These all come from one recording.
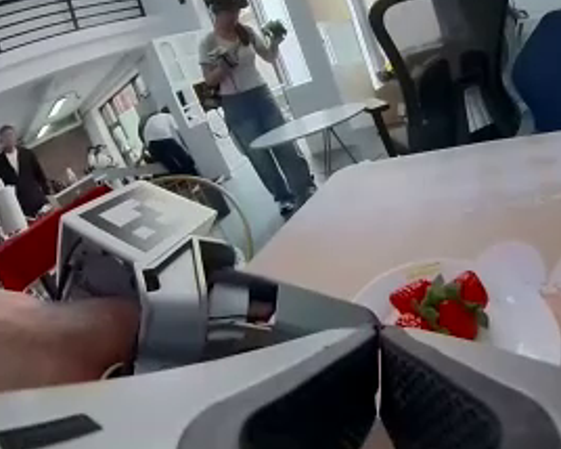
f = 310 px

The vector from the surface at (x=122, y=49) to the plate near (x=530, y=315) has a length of 601.2 cm.
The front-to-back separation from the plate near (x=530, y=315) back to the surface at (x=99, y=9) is 433.3 cm.
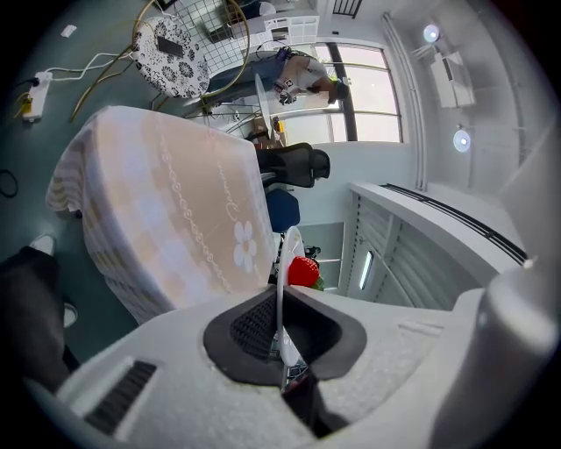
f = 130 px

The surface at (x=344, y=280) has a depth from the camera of 535.9 cm.
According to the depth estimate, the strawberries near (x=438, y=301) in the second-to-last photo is 18.1 cm from the camera.
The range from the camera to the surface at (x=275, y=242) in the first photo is 47.7 cm.
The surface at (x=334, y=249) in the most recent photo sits 483.7 cm from the camera.
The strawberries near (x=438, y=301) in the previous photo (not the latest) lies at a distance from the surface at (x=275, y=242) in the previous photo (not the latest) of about 31.5 cm.
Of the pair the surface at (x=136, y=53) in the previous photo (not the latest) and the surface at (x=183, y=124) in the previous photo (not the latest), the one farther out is the surface at (x=136, y=53) in the previous photo (not the latest).
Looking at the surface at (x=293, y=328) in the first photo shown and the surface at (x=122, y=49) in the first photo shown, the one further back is the surface at (x=122, y=49) in the first photo shown.
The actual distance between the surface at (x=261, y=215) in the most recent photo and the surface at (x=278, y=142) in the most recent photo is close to 296.1 cm.
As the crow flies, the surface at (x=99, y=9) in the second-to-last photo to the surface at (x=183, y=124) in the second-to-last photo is 300.1 cm.
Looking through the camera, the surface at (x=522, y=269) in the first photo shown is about 21.8 cm away.
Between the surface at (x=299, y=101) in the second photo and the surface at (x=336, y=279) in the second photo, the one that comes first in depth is the surface at (x=299, y=101) in the second photo.
